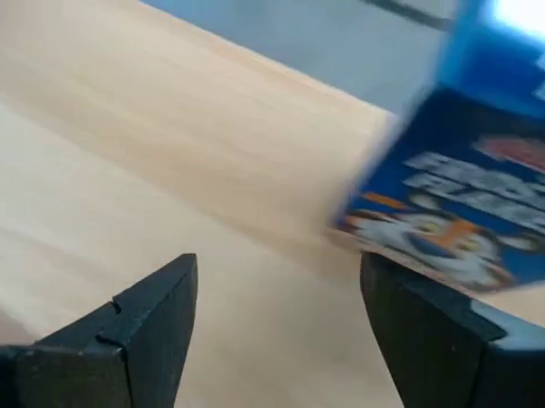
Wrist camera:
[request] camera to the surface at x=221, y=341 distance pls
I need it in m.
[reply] 0.173
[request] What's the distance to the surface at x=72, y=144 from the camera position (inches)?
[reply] 8.0
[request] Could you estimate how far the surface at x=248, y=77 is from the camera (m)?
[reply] 0.226
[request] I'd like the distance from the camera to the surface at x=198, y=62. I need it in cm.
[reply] 22.7
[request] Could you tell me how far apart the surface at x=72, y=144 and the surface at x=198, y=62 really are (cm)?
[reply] 9.0
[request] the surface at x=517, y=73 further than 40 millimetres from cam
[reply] Yes
